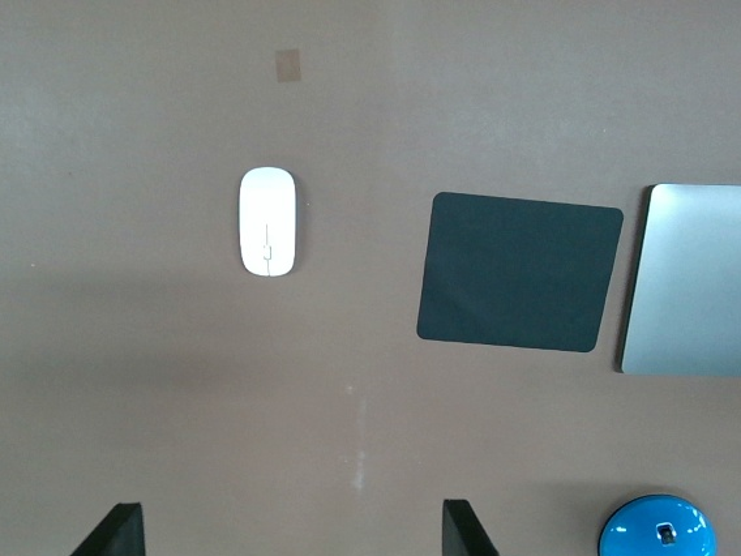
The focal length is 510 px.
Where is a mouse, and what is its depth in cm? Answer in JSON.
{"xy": [268, 222], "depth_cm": 52.9}
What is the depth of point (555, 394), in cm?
59.3
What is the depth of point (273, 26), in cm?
49.3
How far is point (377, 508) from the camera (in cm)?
63.3
